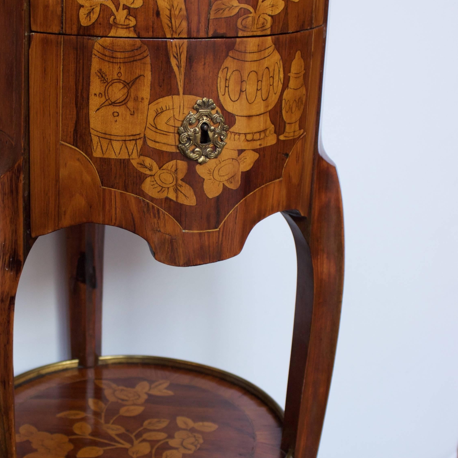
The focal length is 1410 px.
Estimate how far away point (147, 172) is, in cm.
102.6
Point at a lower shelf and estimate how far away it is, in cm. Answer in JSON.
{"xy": [141, 445], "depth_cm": 123.2}
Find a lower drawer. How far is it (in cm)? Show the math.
Pixel: (138, 135)
Opposite edges: (30, 144), (315, 126)
Apparent size = √((315 - 30)² + (144 - 126)²) = 286 px
Physical size ≈ 20.9 cm
Distance from the camera = focal length × physical size / apparent size = 1410 × 20.9 / 286 = 103.0 cm
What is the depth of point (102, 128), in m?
1.018
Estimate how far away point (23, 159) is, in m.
1.031
